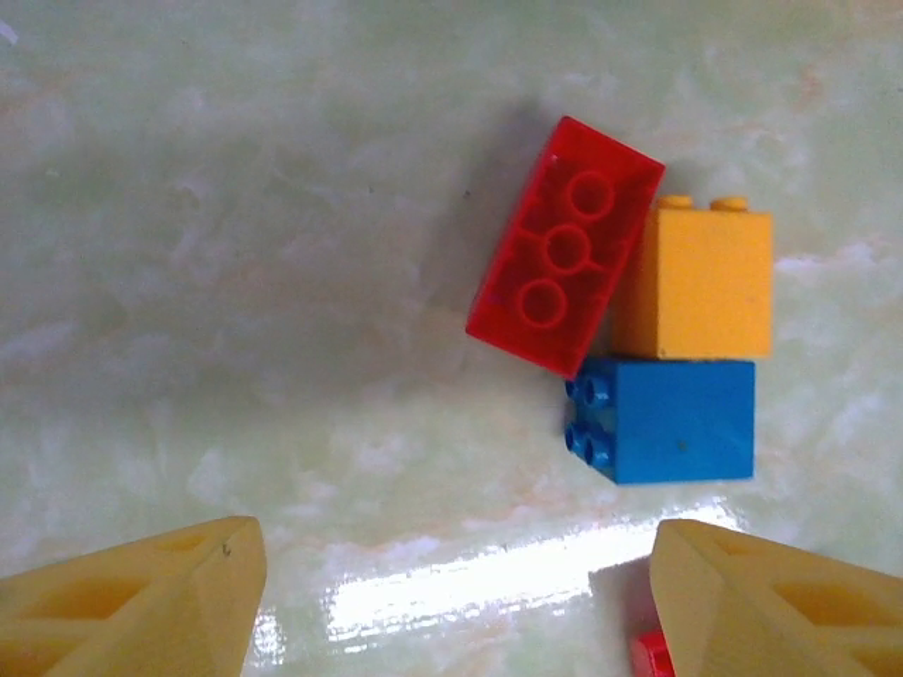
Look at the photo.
(1) A stop to keep the blue block @ (653, 422) from being dragged toward the gripper should go on which side of the blue block @ (653, 422), right or left, in the camera's view?
(1) right
(2) left
Solution: 2
(2) Which of the red lego @ (574, 226) or the blue block @ (653, 422) would a wiper moving upward from the image's bottom border reach sooner?
(1) the blue block
(2) the red lego
Solution: 1
